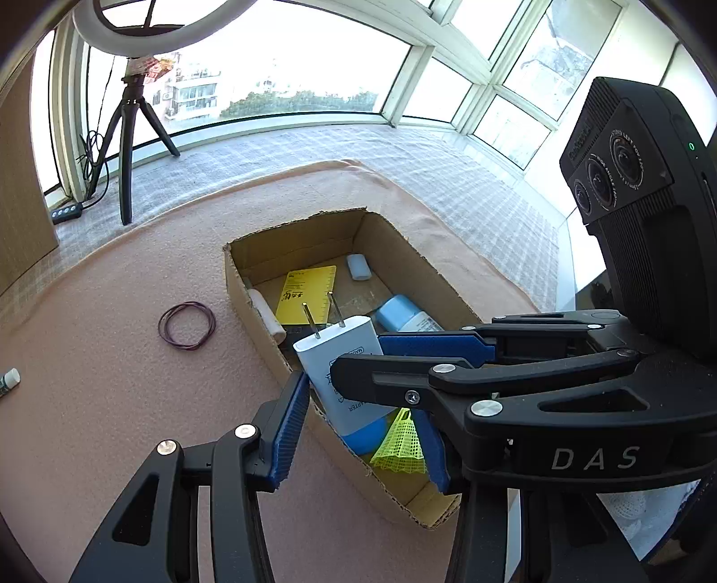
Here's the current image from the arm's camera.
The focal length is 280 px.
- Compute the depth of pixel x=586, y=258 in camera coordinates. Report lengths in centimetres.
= 67.6
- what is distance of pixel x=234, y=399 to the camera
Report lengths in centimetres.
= 19.6
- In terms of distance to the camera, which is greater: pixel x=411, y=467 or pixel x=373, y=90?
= pixel x=373, y=90
